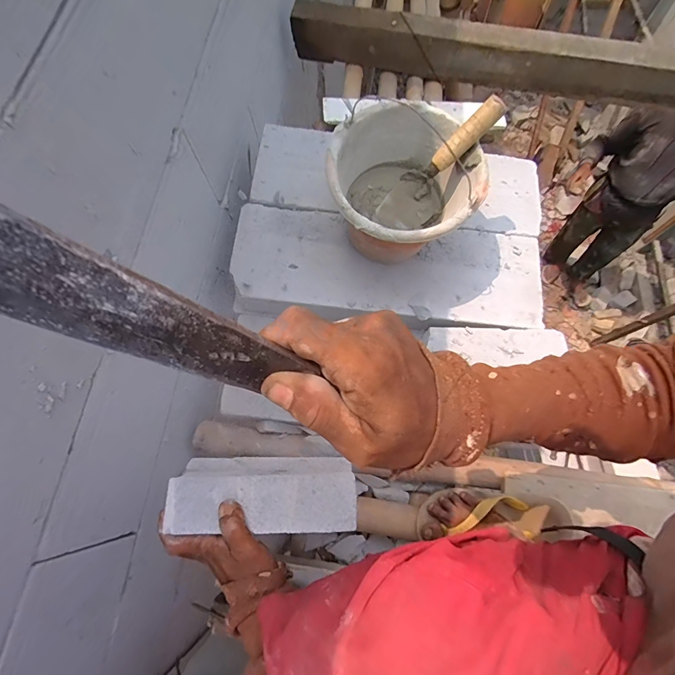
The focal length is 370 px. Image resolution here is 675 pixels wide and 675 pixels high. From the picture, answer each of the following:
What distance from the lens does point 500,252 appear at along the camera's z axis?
0.724 meters

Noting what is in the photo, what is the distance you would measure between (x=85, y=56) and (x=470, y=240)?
0.634m

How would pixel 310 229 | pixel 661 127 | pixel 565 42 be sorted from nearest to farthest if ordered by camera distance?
1. pixel 310 229
2. pixel 565 42
3. pixel 661 127

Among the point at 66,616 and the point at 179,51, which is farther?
the point at 179,51

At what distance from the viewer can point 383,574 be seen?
0.305m

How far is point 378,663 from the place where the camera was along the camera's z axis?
0.832 feet

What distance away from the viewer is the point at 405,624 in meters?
0.272

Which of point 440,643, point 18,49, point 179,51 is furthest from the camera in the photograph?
point 179,51

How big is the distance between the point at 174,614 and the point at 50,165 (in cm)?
77.6

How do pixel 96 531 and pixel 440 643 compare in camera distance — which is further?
pixel 96 531

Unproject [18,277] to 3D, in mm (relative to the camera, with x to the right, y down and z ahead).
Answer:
(-111, -21, 128)

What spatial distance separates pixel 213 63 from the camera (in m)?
0.660

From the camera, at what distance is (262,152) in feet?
2.491

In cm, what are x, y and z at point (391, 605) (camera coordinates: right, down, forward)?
(4.1, 20.5, 28.2)

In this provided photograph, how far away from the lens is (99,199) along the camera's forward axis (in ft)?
1.370

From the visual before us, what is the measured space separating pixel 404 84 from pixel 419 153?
58.8 cm

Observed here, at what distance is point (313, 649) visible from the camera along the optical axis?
26.9 centimetres

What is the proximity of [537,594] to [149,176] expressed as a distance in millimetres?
633

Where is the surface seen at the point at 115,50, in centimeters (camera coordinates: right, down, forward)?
(-25.6, -33.1, 42.4)

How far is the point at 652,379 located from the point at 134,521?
25.60 inches

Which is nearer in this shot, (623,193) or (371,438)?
(371,438)

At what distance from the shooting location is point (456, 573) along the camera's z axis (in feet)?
0.990

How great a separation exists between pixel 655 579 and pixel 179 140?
30.80 inches
